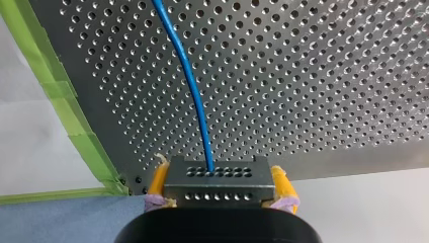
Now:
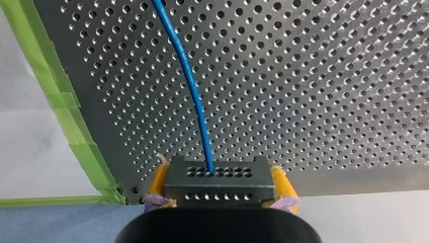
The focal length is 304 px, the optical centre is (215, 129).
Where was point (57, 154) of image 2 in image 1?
[57, 146]
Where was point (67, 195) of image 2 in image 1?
[70, 189]
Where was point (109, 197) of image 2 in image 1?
[112, 189]
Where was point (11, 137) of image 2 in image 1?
[10, 131]
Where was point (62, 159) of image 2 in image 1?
[62, 151]
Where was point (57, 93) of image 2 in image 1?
[52, 82]
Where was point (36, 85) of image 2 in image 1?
[31, 75]
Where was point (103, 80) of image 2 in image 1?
[98, 67]
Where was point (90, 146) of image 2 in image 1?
[90, 136]
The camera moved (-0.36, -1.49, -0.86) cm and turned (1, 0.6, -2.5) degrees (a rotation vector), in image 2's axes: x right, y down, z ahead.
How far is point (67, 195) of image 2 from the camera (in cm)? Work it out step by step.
Same point in image 1: (70, 189)
Lens distortion: small
Corrected for the turn = (70, 189) rotated by (-1, -0.6, 2.5) degrees = (63, 188)
Shift in y = 188 - 195 = -7 px, too small to triangulate
Depth by eye ≈ 56.6 cm
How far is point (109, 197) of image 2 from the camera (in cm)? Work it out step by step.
Same point in image 1: (112, 189)
Lens distortion: small
Corrected for the turn = (112, 189) rotated by (-1, -0.6, 2.5) degrees = (105, 190)
Shift in y = 190 - 197 = -7 px, too small to triangulate
Depth by eye ≈ 55.6 cm
